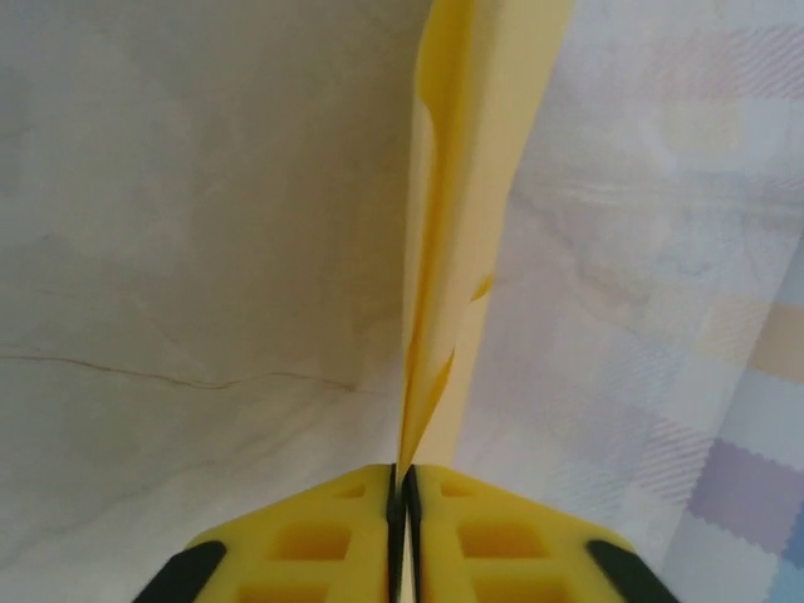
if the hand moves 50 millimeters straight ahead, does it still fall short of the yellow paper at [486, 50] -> Yep
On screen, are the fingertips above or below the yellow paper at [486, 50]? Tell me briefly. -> The fingertips appear below the yellow paper at [486, 50] in the photo.
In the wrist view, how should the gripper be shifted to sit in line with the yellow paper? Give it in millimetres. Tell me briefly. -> 23 millimeters right and 75 millimeters up, roughly.
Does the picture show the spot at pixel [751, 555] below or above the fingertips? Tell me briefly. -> In the picture, the spot at pixel [751, 555] is below the fingertips.
